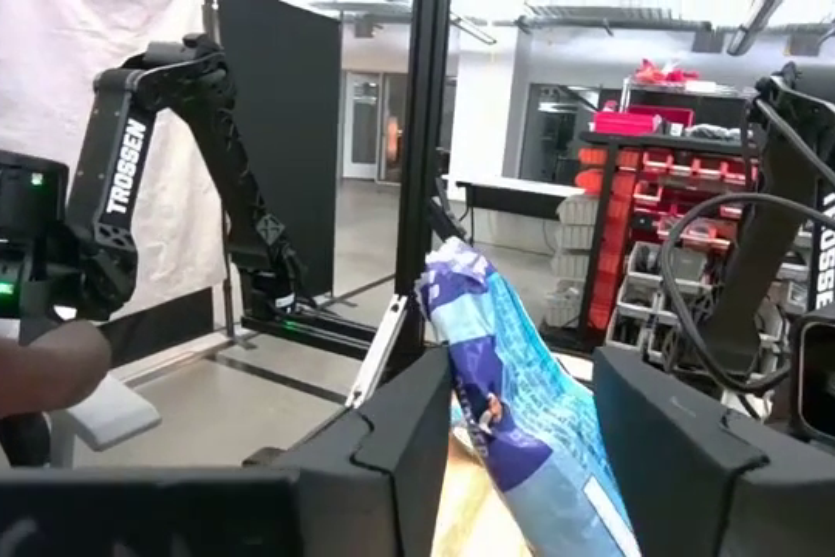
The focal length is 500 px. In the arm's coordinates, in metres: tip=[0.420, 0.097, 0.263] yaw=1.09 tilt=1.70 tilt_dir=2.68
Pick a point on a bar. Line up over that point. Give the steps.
Bar: at (497, 372)
Going straight down, the gripper lands at: (523, 371)
Offset right in the picture ≈ -0.006 m
Offset up in the picture ≈ -0.002 m
Picture right, in the arm's axes = (cos(yaw), sin(yaw)) = (cos(1.09), sin(1.09)) = (0.462, 0.887)
Picture up, in the arm's axes = (-sin(yaw), cos(yaw)) = (-0.887, 0.462)
Move = offset right × picture right + offset up × picture up = -0.006 × (0.462, 0.887) + (-0.002) × (-0.887, 0.462) = (-0.001, -0.006) m
New position = tip + move = (0.420, 0.097) + (-0.001, -0.006) = (0.419, 0.091) m
Distance to move = √((-0.001)² + (-0.006)²) = 0.006 m
Lined up to begin with (within 0.02 m)? 0.006 < 0.02, so yes
